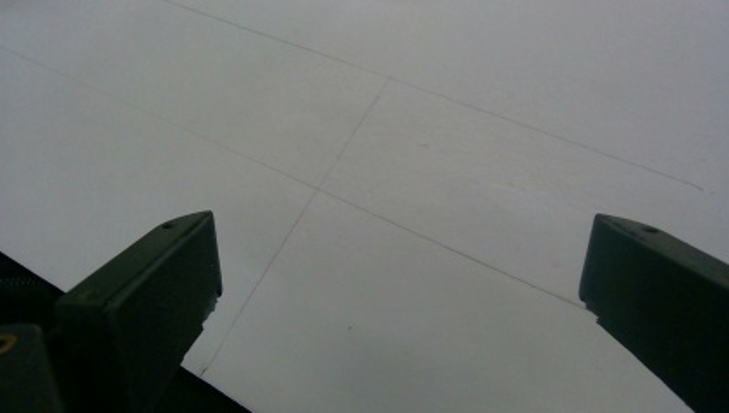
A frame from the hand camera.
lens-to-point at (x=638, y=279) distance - 7.5 cm.
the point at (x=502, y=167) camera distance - 21.4 cm.
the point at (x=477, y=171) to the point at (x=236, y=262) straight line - 14.2 cm.
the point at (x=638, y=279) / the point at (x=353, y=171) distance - 15.8 cm.
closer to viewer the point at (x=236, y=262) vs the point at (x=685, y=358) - The point at (x=685, y=358).
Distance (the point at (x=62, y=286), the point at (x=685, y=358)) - 24.7 cm.
